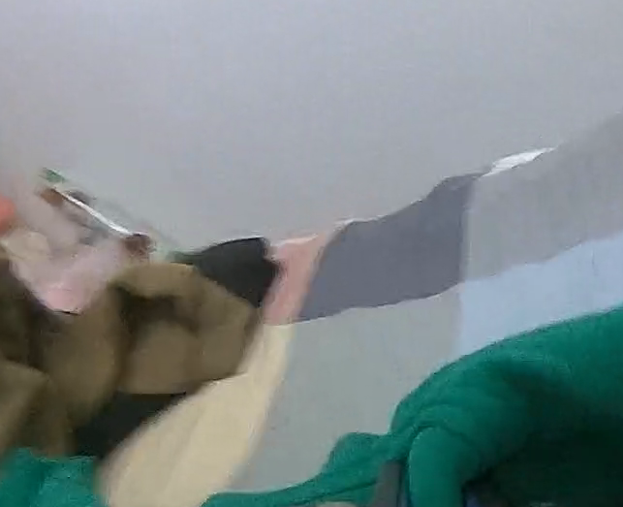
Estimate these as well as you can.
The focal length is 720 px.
Which of these is closer to the viewer: pixel 495,37 or pixel 73,392? Answer: pixel 73,392
Of pixel 118,377 and pixel 382,345, which lies nearer to the camera? Answer: pixel 382,345
Depth check: is the tan garment at 11,353 in front of pixel 607,212 from the camera's point of view? Write 1 for yes and 0 for no. Answer: 0
How far does the camera sit from pixel 8,193 in mm? Answer: 2090
How far is pixel 576,412 from me, looking through this camera in mm? Answer: 143
